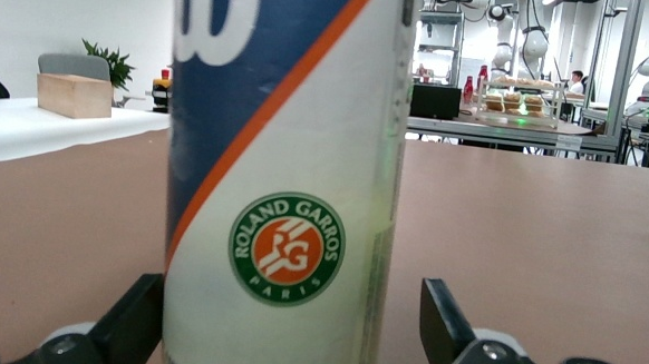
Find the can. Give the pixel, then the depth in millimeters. column 282, row 89, 97 mm
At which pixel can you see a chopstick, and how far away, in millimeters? Not in frame.
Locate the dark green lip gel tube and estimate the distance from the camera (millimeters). No dark green lip gel tube in view.
